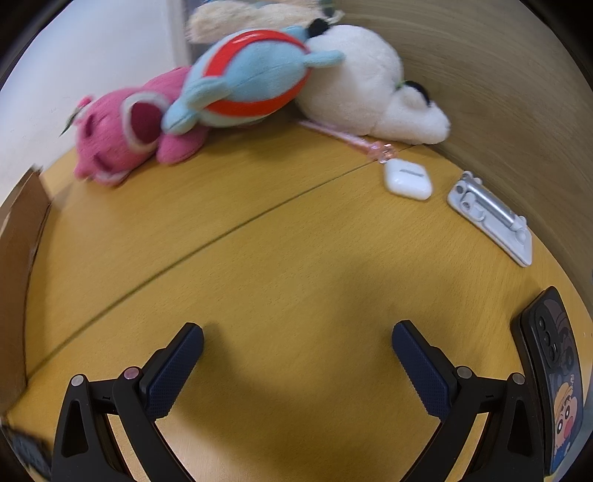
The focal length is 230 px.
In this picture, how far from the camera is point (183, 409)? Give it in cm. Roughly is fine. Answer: It's roughly 9 cm from the lens.
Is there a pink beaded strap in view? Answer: yep
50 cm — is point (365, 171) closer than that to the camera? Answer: yep
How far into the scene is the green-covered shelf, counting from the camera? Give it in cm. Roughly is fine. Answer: No green-covered shelf in view, so I can't say.
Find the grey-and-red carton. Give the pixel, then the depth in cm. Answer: I can't tell, because I don't see any grey-and-red carton.
